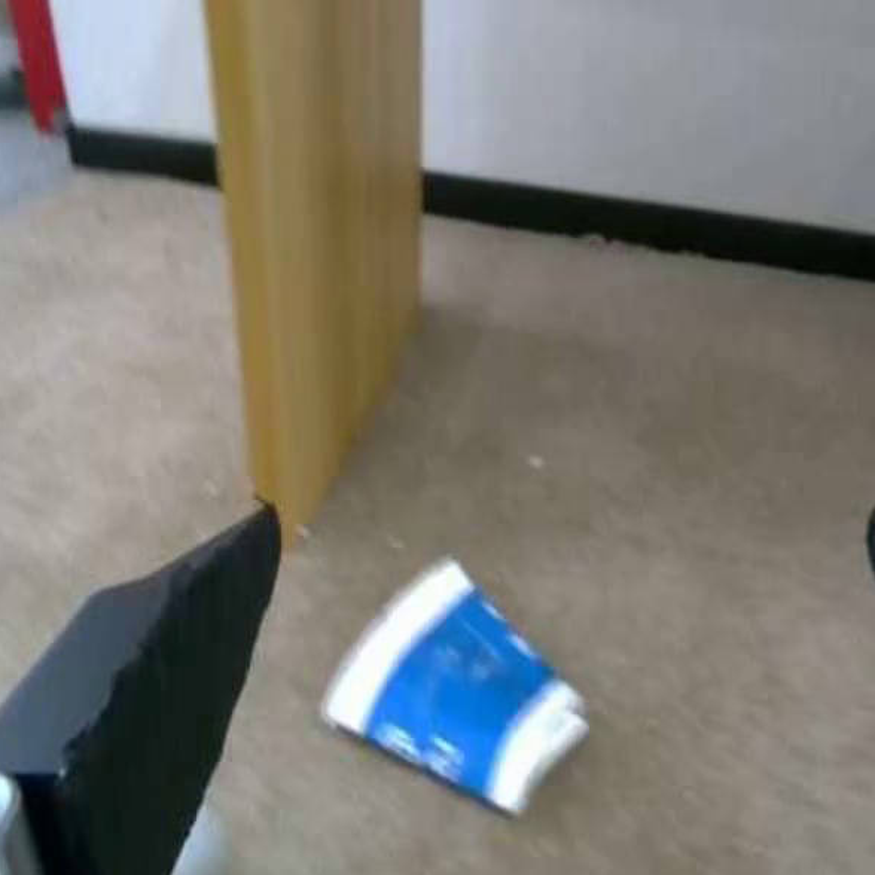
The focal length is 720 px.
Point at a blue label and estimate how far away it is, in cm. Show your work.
Location: (451, 701)
Edges: (406, 655), (514, 719)
Size in the image = sqrt((514 - 406)^2 + (719 - 655)^2) = 126 px
Real size: about 7.1 cm
Distance = focal length * real size / size in the image = 720 * 7.1 / 126 = 40.6 cm
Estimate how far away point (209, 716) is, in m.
0.101
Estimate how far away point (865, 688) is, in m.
0.472
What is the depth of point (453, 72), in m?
0.962
